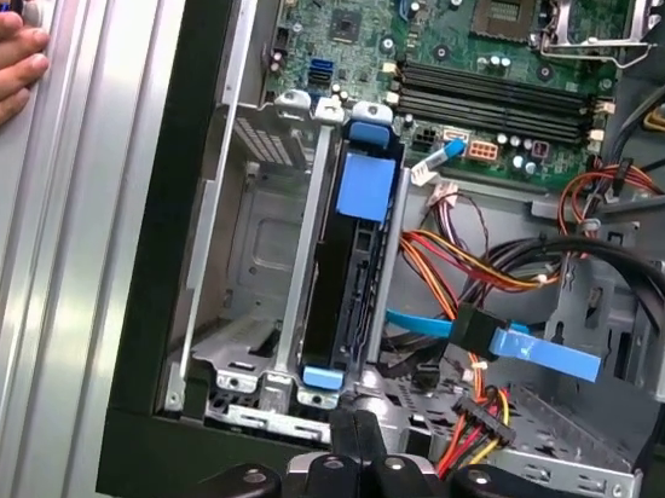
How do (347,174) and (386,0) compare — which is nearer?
(347,174)

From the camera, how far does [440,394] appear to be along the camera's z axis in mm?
289

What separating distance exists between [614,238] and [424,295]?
5.08 inches

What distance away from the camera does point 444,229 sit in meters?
0.33

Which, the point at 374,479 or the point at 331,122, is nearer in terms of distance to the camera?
the point at 374,479

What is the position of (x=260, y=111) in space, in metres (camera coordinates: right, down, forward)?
(-0.032, -0.061, 0.211)

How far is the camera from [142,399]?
18.7 centimetres

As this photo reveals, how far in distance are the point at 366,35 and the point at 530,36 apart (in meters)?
0.12

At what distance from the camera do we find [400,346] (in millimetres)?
290

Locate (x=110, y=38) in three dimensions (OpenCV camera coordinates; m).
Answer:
(-0.172, -0.164, 0.364)

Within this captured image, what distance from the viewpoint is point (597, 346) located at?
297mm

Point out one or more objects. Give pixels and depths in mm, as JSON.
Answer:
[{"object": "drive cage", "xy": [238, 230], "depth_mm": 357}]

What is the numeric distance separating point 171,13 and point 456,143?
24.3 centimetres

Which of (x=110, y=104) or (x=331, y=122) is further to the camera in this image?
(x=110, y=104)

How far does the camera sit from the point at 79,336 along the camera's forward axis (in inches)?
14.31

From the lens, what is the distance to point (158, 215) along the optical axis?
18.7 cm

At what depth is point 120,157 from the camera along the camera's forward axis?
1.194 feet

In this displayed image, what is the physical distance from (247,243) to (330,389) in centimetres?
17.9
